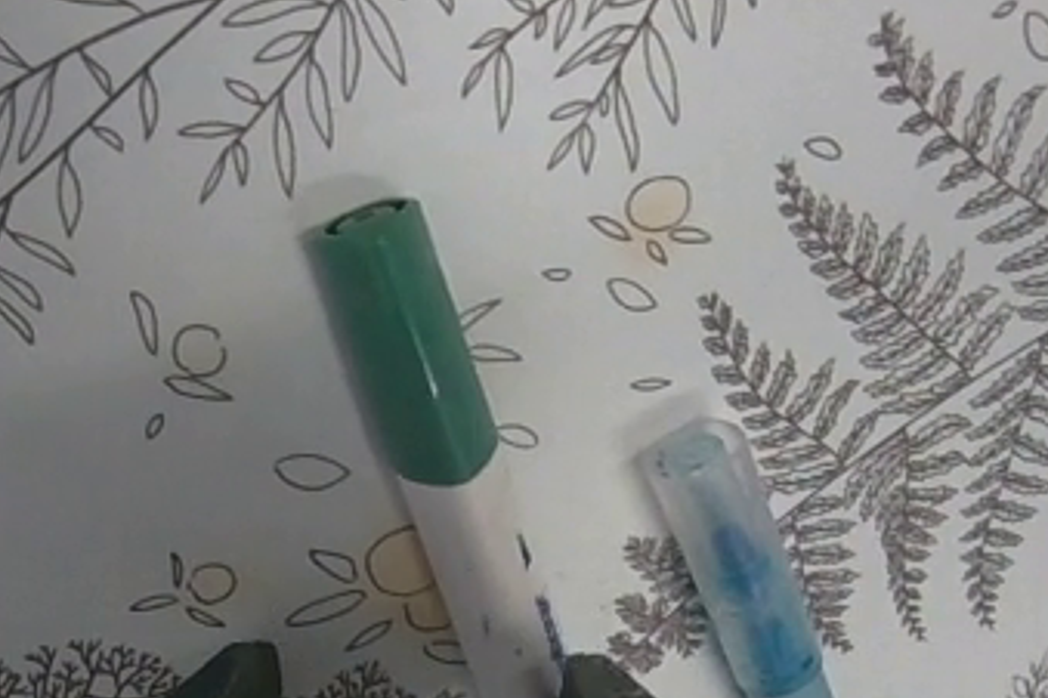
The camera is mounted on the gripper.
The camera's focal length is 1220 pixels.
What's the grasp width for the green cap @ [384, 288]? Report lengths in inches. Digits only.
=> 0.5
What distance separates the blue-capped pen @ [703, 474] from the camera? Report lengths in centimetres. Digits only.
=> 14.9
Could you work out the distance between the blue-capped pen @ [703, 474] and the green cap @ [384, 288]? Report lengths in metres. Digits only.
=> 0.047
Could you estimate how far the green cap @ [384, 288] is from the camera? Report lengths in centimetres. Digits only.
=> 13.1
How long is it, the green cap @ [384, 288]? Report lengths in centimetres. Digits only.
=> 3.3
